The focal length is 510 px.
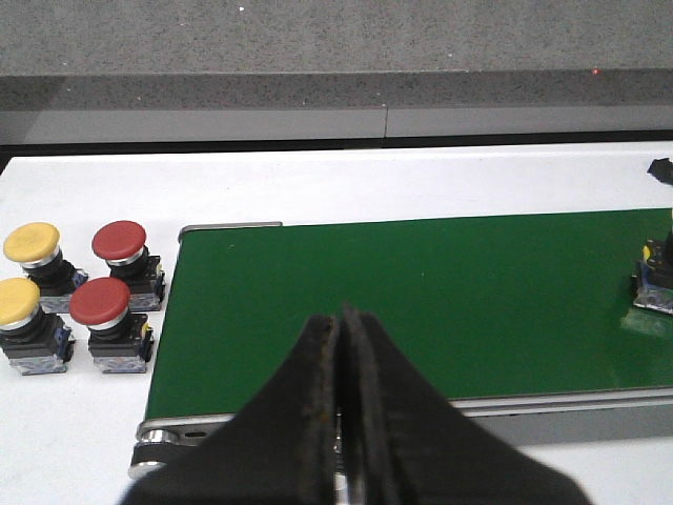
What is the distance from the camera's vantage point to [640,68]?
0.521m

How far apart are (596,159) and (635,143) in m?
0.061

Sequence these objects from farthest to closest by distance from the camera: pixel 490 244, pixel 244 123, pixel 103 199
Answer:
pixel 244 123
pixel 103 199
pixel 490 244

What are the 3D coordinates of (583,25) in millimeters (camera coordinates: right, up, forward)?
(274, 227, 581)

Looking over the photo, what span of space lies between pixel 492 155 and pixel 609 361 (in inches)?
11.79

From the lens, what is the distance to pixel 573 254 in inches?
14.87

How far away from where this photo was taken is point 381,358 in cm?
8.9

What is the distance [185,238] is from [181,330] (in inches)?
3.24

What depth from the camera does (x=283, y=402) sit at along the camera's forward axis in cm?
7.5

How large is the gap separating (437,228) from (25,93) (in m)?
0.427

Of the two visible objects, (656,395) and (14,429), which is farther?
(14,429)

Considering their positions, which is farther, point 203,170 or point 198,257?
point 203,170

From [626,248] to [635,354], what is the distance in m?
0.091

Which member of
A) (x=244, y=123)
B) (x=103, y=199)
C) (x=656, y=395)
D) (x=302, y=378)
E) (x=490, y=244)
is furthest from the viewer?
(x=244, y=123)

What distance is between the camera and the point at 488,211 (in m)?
0.507

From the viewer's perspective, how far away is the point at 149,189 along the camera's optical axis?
1.731ft

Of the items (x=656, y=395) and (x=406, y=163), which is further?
(x=406, y=163)

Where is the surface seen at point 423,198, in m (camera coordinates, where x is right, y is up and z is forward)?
(0.086, 0.031, 0.520)

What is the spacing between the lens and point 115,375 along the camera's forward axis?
382mm

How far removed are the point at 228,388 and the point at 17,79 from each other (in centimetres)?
39.7

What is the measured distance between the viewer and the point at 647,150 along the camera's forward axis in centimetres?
57.3

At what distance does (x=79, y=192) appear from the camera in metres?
0.525

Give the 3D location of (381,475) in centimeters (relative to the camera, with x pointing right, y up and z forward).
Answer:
(0.6, -3.2, 6.7)
